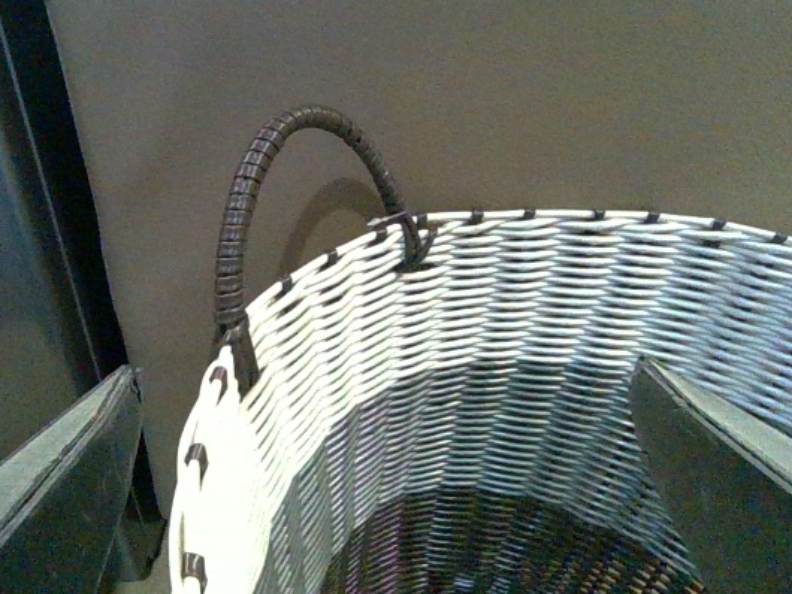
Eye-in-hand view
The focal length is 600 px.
How far is the white woven basket located at (471, 342) beyond where the jaws currently end, along the gripper axis in centimeters?

23.5 cm

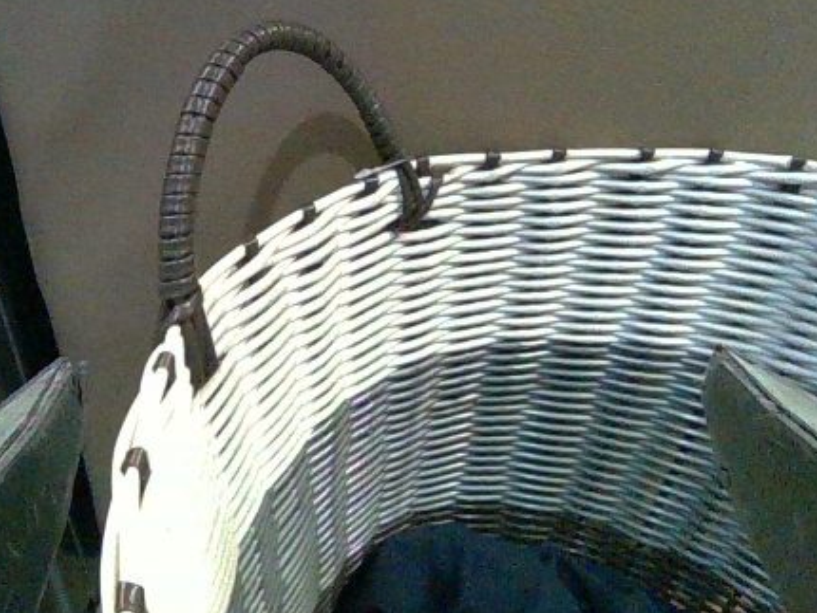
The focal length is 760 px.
How far is the dark navy clothes located at (494, 604) beyond where the jaws currently end, along the gripper axis in centimeters?

18.5 cm

